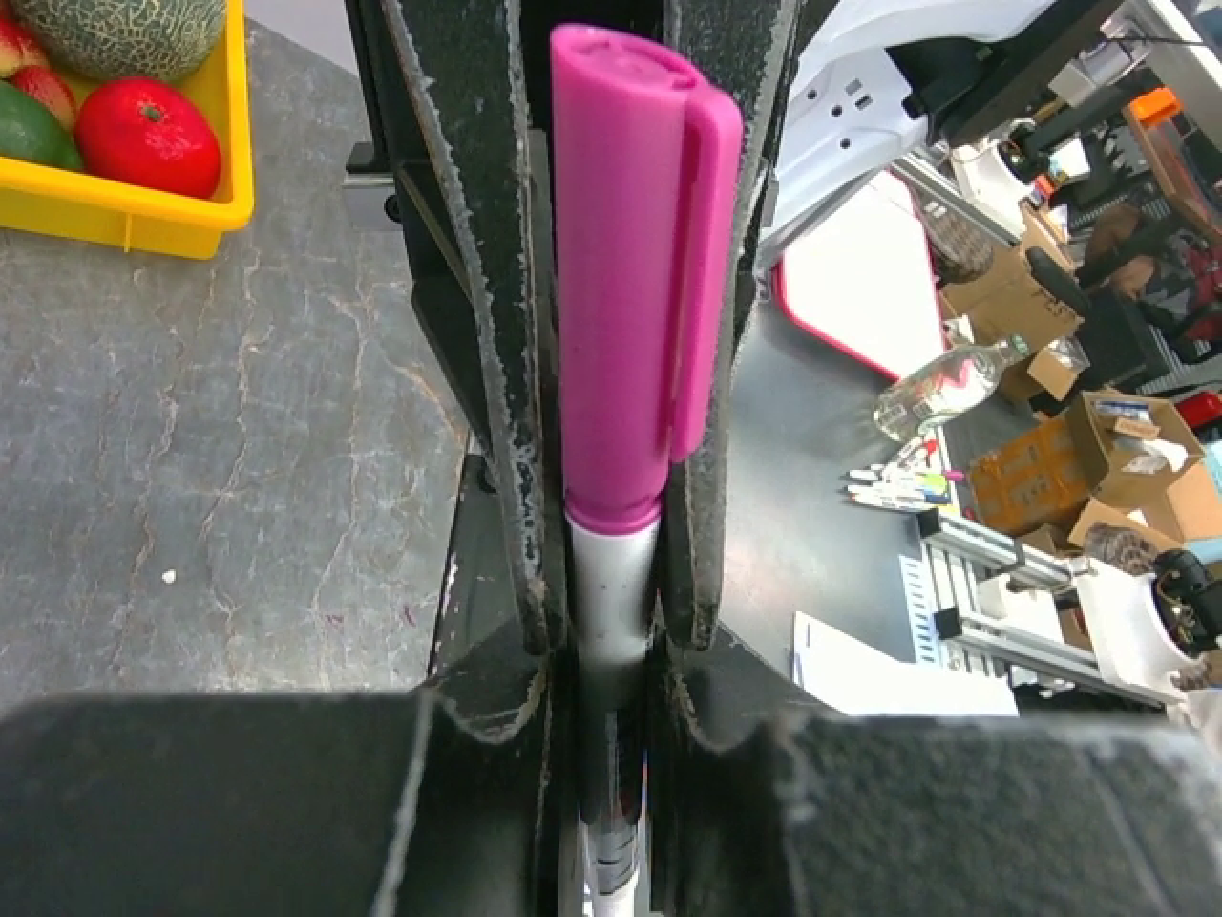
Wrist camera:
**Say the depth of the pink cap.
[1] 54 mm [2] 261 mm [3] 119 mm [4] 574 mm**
1

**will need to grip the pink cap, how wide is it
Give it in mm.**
14 mm.

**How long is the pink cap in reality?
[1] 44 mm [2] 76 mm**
1

